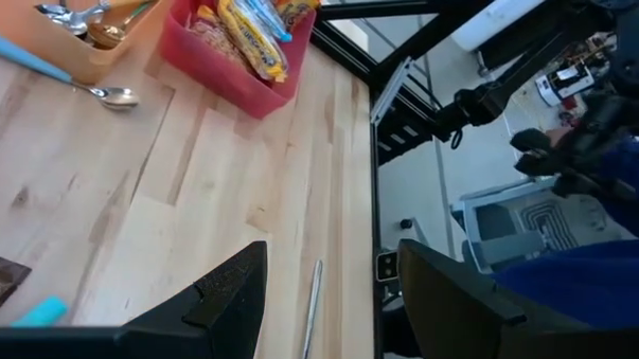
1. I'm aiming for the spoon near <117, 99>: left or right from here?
Left
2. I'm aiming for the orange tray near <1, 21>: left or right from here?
Left
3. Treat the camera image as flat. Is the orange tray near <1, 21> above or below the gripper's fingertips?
Above
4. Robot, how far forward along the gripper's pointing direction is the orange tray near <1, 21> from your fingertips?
26.8 cm
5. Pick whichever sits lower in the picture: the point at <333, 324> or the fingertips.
The point at <333, 324>
